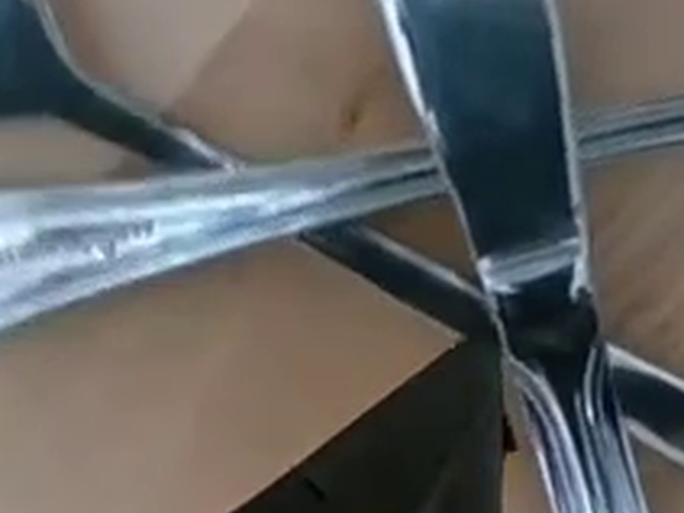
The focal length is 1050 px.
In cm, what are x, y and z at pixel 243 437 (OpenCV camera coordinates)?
(-1.0, 2.0, 12.2)

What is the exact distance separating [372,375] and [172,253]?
26mm

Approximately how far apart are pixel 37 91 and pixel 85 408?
0.034 m

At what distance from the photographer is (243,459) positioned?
0.122m

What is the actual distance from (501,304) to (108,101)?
0.046 meters

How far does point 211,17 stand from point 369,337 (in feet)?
0.126

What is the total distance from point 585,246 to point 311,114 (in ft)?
0.107

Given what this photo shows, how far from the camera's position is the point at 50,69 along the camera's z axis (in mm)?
115

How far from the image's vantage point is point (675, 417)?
0.380 ft

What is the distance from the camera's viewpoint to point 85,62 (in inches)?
4.61

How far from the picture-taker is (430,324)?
11.8 centimetres

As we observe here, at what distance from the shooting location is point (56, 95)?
0.116 meters

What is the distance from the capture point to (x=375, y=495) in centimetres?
7.3

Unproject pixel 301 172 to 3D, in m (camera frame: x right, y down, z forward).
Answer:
(-0.004, -0.009, 0.112)

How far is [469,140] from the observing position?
10.7cm

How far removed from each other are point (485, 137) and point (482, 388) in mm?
28

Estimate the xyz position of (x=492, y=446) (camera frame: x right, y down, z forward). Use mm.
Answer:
(14, 17, 95)

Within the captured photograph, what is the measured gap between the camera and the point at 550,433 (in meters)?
0.116
